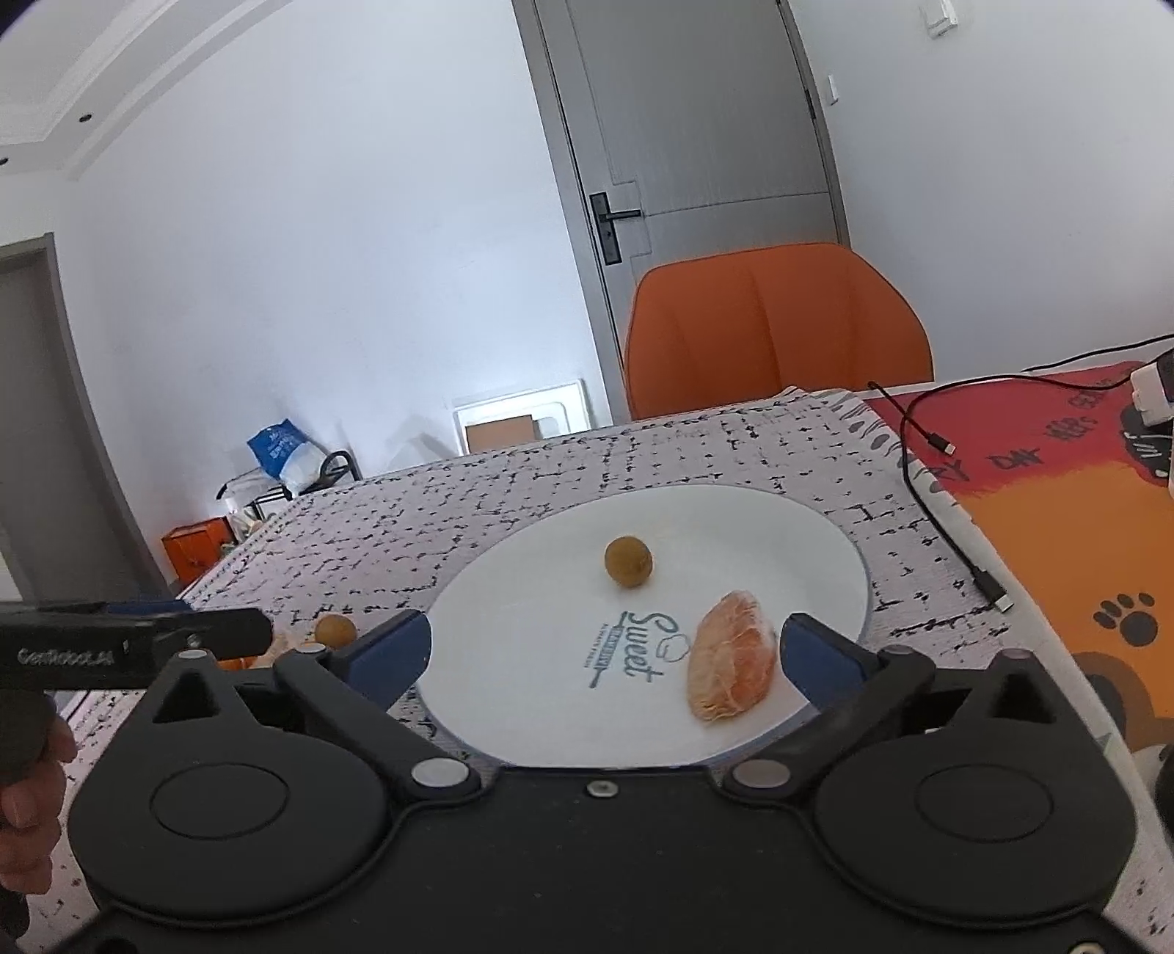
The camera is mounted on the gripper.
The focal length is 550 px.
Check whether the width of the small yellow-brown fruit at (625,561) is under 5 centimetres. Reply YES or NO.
YES

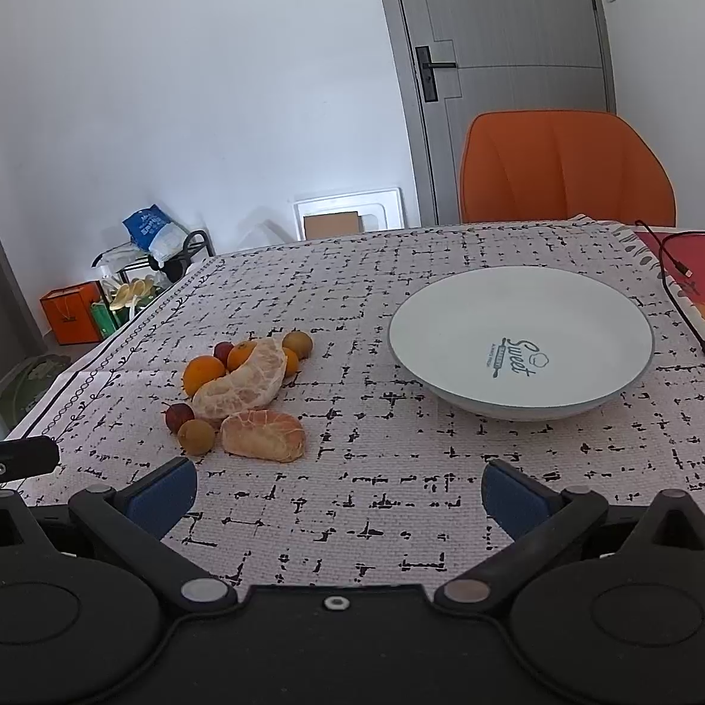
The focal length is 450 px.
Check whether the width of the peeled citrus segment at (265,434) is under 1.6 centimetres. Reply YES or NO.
NO

